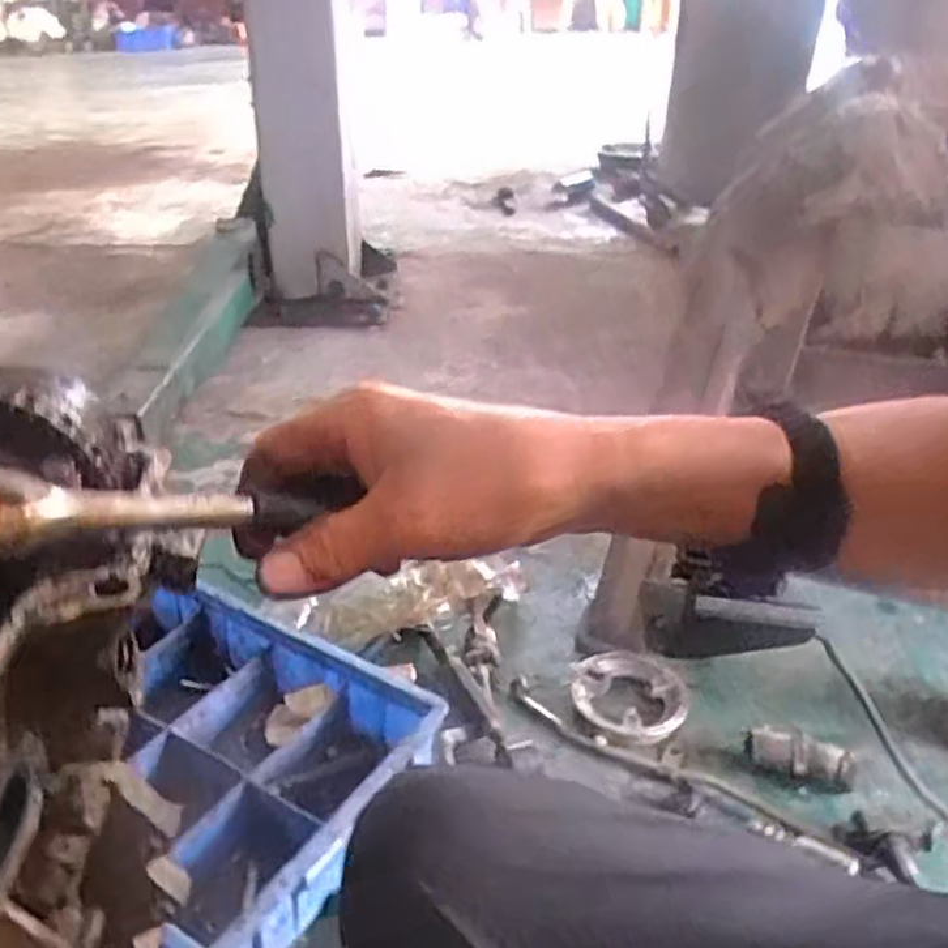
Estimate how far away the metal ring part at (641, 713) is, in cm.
98.7
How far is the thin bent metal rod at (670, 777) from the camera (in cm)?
90.2
